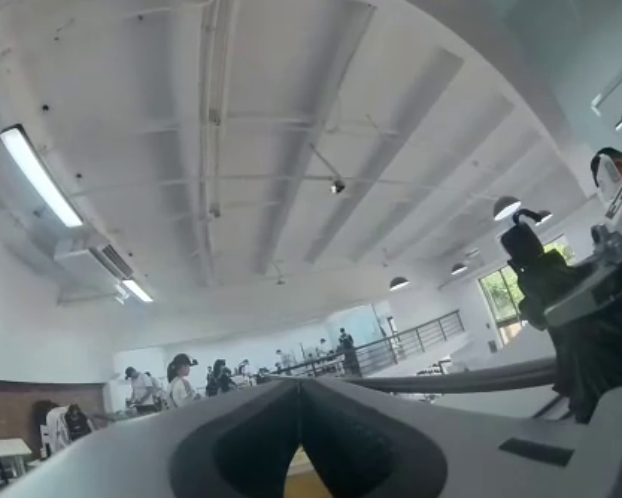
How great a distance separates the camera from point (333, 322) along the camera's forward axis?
5.898 m

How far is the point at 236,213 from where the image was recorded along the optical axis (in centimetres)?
325.1

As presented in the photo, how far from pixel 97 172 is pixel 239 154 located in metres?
1.507

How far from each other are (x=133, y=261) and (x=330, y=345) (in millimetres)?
4941

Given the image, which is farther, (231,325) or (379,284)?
(379,284)

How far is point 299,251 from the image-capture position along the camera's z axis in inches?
205.94

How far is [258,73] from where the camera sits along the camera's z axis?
1684 millimetres

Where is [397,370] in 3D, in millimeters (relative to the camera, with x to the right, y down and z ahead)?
(2426, 3283, 5496)

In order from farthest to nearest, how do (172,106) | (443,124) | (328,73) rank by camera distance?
(443,124), (328,73), (172,106)

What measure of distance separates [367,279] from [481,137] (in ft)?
14.099

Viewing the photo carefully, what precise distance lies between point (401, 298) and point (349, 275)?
6.023 feet

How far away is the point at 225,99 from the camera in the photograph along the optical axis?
167.6 centimetres

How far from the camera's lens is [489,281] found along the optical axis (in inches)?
240.53

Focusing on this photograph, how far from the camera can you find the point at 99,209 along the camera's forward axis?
6.602ft

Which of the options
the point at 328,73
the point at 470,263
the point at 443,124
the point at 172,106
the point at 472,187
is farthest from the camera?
the point at 470,263

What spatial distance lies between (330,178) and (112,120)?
2120mm

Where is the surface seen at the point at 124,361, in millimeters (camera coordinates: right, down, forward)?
(-3940, 2317, 3515)

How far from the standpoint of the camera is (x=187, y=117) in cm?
166.4

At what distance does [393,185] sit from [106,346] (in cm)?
651.5

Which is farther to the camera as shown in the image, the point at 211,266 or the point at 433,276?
the point at 433,276

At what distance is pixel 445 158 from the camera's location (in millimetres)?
3515

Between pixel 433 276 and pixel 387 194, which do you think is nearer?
pixel 387 194

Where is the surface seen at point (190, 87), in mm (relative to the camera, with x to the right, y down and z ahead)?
(-917, -1303, 1457)
